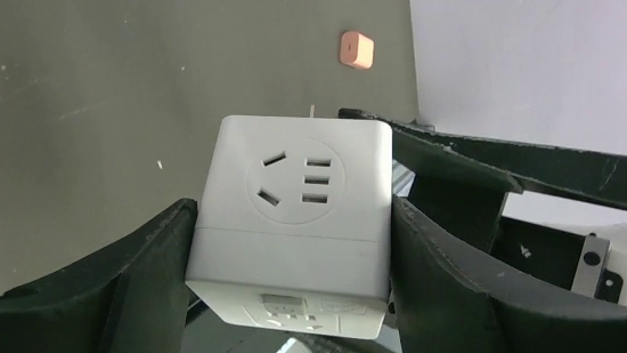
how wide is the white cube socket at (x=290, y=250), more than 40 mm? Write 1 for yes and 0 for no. 1
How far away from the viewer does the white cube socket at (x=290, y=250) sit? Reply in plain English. The camera depth at the white cube socket at (x=290, y=250) is 123 mm.
